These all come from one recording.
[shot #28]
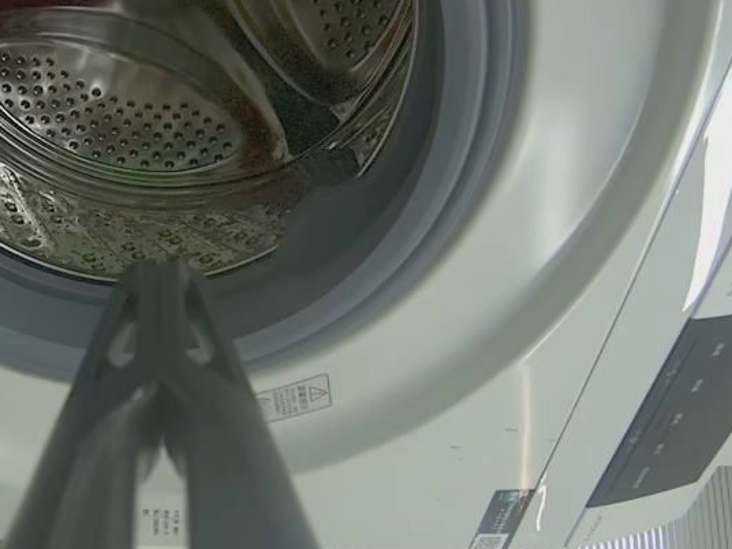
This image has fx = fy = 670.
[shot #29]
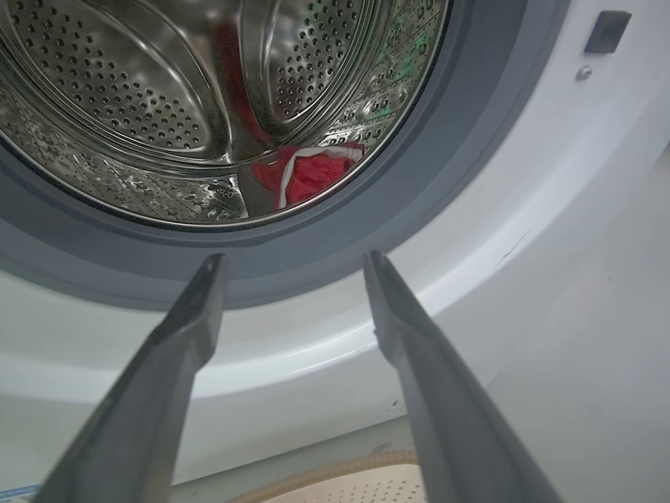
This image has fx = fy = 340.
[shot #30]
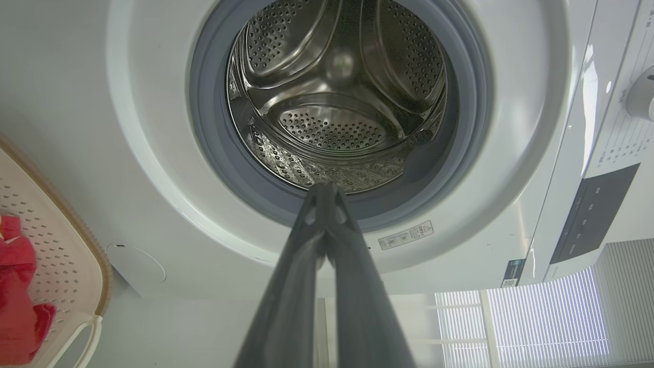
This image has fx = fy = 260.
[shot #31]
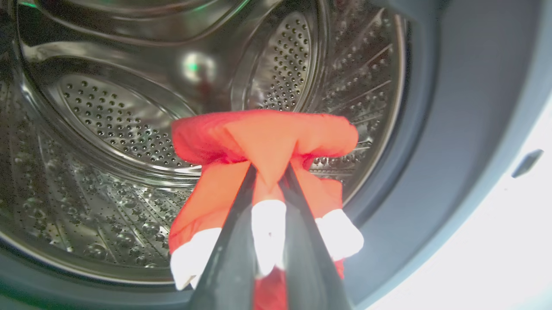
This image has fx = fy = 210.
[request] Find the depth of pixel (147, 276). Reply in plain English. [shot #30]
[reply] Looking through the camera, pixel (147, 276) is about 495 millimetres away.
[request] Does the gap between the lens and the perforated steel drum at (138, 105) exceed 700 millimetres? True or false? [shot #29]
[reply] False
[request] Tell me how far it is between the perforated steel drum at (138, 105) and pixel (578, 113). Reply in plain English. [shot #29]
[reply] The straight-line distance between the perforated steel drum at (138, 105) and pixel (578, 113) is 529 millimetres.
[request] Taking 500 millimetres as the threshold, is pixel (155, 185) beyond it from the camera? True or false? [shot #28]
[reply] True
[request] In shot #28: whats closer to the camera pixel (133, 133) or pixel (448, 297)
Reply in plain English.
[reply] Between pixel (448, 297) and pixel (133, 133), the nearer to the camera turns out to be pixel (448, 297).
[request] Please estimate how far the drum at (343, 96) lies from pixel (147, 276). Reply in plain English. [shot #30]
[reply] The direct distance between the drum at (343, 96) and pixel (147, 276) works out to 576 millimetres.
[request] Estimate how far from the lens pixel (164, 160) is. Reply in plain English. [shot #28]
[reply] The distance from the camera to pixel (164, 160) comes out to 730 millimetres.
